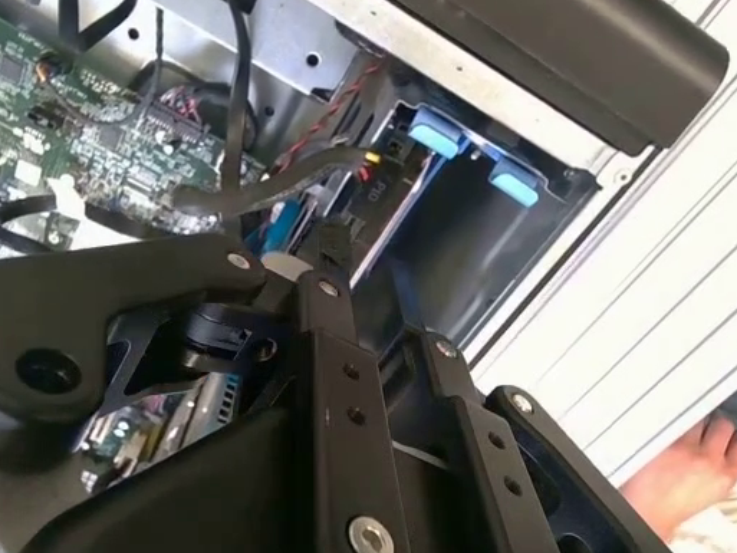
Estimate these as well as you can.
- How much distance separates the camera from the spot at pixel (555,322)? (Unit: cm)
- 40.5 cm
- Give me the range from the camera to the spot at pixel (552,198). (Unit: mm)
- 198 mm
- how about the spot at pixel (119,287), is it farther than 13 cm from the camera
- no
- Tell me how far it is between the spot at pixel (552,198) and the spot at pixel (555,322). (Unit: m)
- 0.226 m
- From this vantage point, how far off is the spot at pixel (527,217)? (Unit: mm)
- 223 mm
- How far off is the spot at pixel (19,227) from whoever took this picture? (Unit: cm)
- 33.6 cm
